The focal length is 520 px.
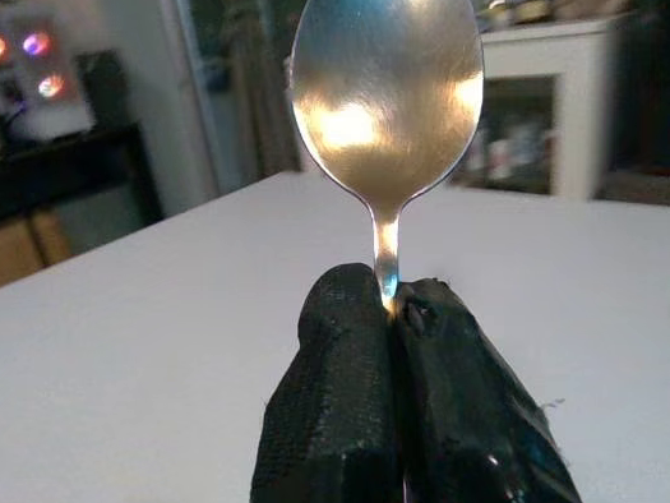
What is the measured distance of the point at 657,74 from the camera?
33.04 inches

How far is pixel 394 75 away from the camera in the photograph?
0.372ft

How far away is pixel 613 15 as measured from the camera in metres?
0.979

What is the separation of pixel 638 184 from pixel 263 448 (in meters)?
0.990

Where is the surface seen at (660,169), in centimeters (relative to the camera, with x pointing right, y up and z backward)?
(56.1, 14.2, -88.1)

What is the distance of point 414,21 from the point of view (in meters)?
0.113

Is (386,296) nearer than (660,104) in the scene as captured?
Yes

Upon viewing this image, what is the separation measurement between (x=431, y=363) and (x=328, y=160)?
0.060m

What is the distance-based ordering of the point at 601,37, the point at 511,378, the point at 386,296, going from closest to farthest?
1. the point at 511,378
2. the point at 386,296
3. the point at 601,37

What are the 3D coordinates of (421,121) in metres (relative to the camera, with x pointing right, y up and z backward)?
(0.019, 0.028, -0.114)

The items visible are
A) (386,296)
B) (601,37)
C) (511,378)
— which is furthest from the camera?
(601,37)

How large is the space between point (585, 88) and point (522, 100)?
11.5 centimetres

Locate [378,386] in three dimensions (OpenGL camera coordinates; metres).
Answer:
(0.005, -0.017, -0.064)

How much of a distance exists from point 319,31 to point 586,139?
2.920ft

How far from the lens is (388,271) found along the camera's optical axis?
0.353ft

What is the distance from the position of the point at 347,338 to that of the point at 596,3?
1177mm

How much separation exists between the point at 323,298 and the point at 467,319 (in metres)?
0.025

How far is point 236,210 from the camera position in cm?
78.2

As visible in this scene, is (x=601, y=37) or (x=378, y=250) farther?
(x=601, y=37)

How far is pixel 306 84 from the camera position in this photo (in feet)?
0.379

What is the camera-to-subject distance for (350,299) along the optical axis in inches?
3.41

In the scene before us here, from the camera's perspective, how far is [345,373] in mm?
66
